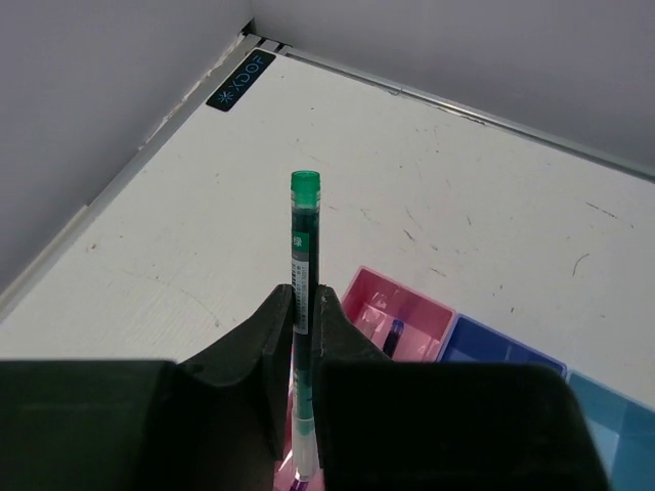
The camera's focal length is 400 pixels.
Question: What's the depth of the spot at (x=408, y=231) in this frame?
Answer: About 15.1 inches

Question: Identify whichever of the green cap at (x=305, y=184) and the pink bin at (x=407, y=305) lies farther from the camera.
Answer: The pink bin

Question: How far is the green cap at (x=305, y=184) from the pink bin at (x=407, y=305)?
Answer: About 8.3 inches

